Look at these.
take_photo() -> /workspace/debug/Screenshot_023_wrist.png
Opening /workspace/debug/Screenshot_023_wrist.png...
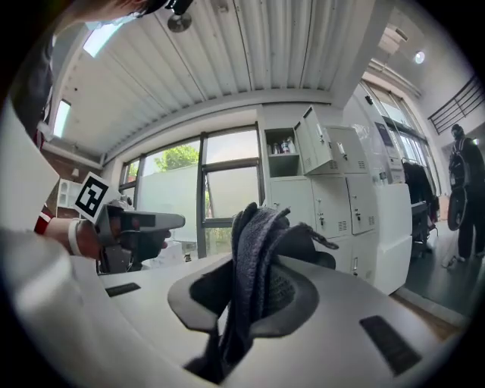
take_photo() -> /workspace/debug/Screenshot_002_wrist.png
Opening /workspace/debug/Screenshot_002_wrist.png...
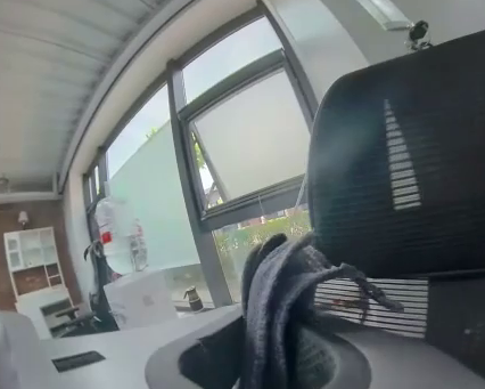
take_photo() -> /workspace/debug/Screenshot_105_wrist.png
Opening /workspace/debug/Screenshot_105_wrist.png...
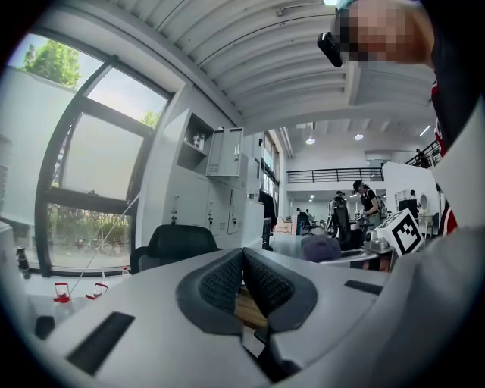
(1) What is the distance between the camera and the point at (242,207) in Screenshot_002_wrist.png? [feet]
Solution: 3.4 ft, roughly.
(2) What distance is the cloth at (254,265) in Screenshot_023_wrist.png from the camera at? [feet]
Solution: Depth: 0.3 ft.
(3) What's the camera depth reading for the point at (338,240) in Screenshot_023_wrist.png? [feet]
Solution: About 2.2 ft from the camera.
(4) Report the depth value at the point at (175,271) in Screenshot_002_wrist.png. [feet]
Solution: Maybe 4.7 ft.
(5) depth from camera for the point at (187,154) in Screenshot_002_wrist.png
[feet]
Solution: I'd estimate 4.3 ft.
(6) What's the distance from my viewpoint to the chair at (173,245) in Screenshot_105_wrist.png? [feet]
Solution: Estimated at 1.7 ft.
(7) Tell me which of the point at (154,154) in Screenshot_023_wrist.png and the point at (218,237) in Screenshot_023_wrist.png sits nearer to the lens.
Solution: It looks like the point at (218,237) in Screenshot_023_wrist.png is nearer.
